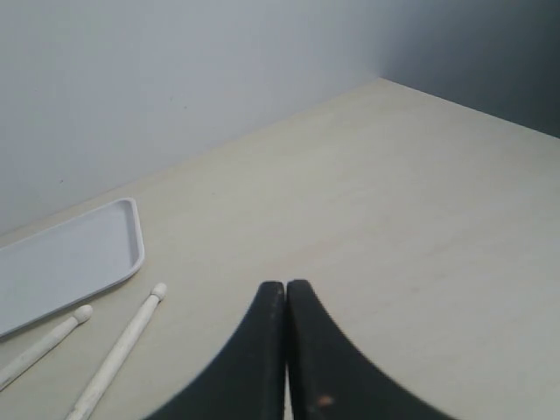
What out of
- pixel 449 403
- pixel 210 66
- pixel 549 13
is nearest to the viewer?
pixel 449 403

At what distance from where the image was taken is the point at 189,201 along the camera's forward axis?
578 mm

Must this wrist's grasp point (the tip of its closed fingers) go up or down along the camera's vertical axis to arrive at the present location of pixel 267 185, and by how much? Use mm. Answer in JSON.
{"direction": "up", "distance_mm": 44}

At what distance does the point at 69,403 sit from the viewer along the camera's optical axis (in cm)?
35.2

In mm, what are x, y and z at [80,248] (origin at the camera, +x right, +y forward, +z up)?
(-249, 548, -69)

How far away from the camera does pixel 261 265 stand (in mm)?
427

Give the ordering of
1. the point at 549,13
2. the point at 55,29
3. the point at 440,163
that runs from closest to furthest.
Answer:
the point at 440,163, the point at 55,29, the point at 549,13

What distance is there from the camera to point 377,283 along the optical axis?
1.195ft

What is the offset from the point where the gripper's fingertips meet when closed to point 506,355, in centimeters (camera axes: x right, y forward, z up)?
(14.7, 16.3, -7.2)

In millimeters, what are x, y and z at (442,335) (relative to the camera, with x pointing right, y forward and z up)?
(116, 308, -100)

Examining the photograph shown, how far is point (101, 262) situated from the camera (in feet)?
1.673

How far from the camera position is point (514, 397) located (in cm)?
26.1

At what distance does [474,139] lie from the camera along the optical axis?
19.87 inches

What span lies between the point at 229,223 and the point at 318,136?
20.6 centimetres

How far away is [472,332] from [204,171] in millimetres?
437

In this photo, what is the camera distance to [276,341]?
8.6 cm

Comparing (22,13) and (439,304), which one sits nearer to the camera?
(439,304)

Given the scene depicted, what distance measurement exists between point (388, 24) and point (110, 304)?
0.573 m

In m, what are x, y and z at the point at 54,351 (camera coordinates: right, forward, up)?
(-0.210, 0.408, -0.148)

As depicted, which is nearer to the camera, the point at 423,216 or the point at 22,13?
the point at 423,216

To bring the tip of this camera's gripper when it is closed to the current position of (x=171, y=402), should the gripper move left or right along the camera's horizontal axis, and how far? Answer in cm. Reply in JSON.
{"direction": "left", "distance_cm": 1.8}

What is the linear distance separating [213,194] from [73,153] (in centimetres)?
22.7

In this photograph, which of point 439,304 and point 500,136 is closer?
point 439,304

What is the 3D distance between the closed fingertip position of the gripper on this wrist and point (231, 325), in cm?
27.0

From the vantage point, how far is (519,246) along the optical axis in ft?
1.166

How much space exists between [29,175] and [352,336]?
1.740ft

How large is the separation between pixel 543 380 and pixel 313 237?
0.742 ft
